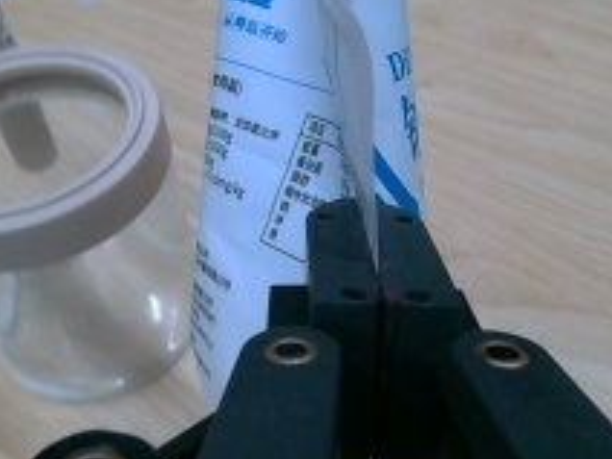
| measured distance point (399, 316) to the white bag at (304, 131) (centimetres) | 5 |
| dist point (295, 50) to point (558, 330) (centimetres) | 17 |
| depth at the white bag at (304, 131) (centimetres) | 12 |
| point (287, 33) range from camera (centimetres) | 11 |
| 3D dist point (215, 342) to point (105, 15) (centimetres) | 31 |
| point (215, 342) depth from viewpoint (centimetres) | 15 |
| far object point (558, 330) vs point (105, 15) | point (105, 15) |
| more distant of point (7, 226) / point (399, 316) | point (7, 226) |
